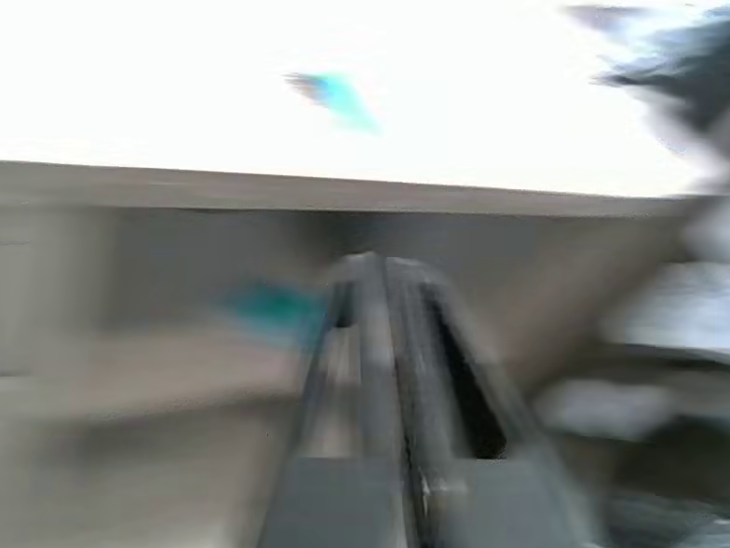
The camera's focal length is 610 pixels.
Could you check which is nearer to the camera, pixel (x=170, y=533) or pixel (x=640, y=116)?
Pixel (x=640, y=116).
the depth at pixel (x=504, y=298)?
About 112.3 centimetres.
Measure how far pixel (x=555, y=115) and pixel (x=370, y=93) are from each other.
About 28.2 centimetres.
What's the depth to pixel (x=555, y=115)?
About 77.5 centimetres.
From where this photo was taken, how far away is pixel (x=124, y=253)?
About 66.0 centimetres.
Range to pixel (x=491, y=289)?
About 110.5 centimetres.
